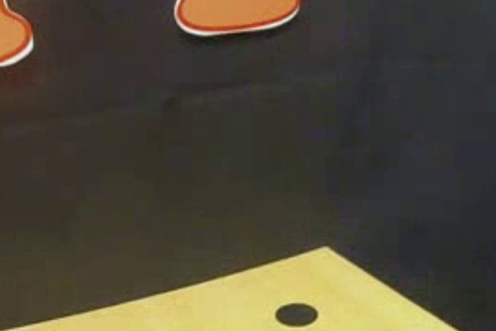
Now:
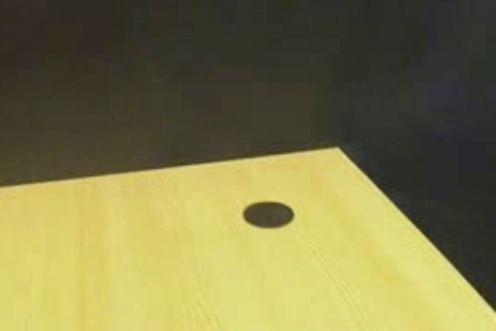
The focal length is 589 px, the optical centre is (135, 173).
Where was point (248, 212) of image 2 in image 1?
[279, 315]
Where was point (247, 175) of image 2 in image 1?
[264, 282]
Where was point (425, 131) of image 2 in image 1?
[395, 222]
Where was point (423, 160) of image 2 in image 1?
[396, 246]
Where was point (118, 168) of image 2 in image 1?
[155, 290]
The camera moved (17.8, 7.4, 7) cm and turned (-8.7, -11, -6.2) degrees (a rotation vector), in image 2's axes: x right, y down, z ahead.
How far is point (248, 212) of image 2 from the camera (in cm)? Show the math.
Match in image 1: (279, 315)
Lens distortion: too large to triangulate
Estimated depth ≈ 57.9 cm
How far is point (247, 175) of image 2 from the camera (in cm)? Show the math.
Match in image 1: (264, 282)
Lens distortion: too large to triangulate
Estimated depth ≈ 65.1 cm
